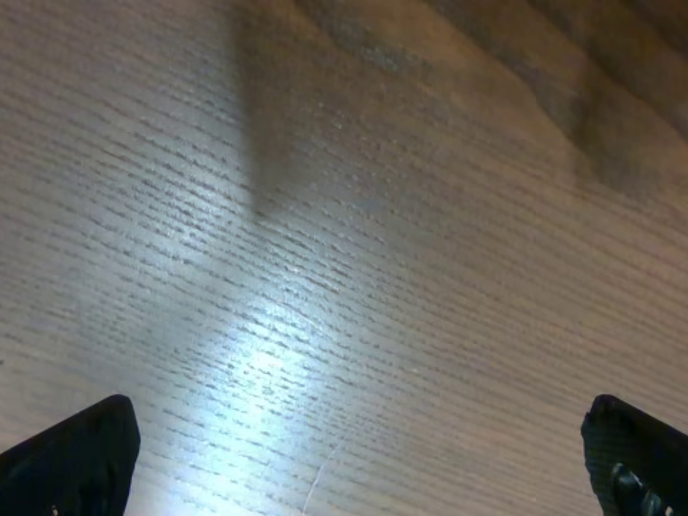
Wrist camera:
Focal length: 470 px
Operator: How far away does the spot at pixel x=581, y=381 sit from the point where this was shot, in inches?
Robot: Approximately 6.5 inches
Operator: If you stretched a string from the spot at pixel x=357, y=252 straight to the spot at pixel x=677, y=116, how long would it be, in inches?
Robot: Approximately 3.9 inches
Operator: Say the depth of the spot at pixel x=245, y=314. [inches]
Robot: Approximately 6.1 inches
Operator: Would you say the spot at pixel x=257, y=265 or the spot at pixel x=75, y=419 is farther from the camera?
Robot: The spot at pixel x=257, y=265
